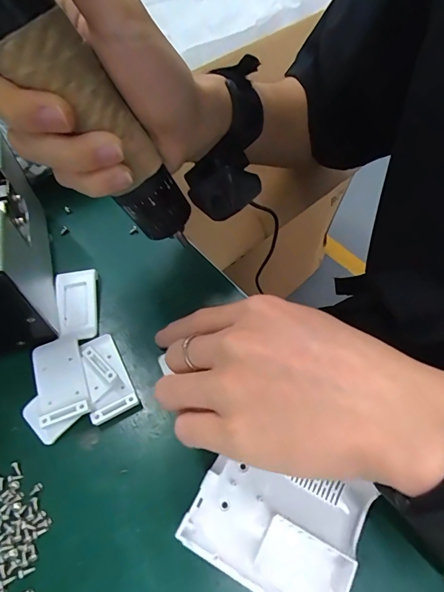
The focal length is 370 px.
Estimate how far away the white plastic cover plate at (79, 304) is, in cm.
26.2
